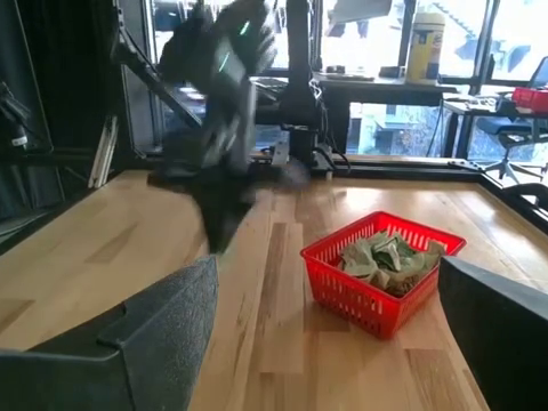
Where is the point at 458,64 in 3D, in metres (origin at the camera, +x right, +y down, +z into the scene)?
(1.563, -1.195, 3.024)

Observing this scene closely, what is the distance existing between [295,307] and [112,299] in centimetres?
18.3

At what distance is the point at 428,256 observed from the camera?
1.193 feet

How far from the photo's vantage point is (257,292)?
1.286 ft

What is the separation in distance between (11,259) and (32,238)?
0.180 ft

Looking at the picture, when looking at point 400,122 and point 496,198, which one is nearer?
point 496,198

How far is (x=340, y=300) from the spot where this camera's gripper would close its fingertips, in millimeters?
245

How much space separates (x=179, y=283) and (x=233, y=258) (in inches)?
14.64

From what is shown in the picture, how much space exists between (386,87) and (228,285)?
0.95 meters

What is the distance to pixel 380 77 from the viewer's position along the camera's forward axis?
1.31 m

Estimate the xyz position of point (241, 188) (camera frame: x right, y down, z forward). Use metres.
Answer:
(-0.034, -0.018, 0.408)

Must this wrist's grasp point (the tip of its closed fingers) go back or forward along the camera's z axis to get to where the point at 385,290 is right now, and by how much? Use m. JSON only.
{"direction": "forward", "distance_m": 0.225}

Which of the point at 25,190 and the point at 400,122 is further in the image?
the point at 400,122

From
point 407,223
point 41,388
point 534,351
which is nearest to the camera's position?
point 41,388

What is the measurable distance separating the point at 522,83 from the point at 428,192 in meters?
2.99

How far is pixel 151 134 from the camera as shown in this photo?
2.604ft

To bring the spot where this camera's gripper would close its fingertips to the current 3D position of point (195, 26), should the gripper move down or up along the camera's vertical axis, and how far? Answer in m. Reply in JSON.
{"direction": "up", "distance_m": 0.191}

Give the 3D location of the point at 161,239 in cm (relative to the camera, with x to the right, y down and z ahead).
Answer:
(-14.6, 4.4, 49.6)

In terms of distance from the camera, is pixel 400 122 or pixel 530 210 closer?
pixel 530 210

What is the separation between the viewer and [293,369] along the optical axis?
0.30 meters

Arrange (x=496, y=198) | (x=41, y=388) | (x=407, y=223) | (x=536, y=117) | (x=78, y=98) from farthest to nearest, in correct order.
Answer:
(x=536, y=117) > (x=78, y=98) > (x=496, y=198) > (x=407, y=223) > (x=41, y=388)

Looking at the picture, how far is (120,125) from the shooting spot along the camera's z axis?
69.8cm

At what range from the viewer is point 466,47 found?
9.714ft

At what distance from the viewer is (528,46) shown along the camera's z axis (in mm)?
2781

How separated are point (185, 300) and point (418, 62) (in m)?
1.26

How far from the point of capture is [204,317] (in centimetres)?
9.6

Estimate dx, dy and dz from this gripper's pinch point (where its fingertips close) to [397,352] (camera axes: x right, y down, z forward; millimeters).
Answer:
(90, 108, 205)
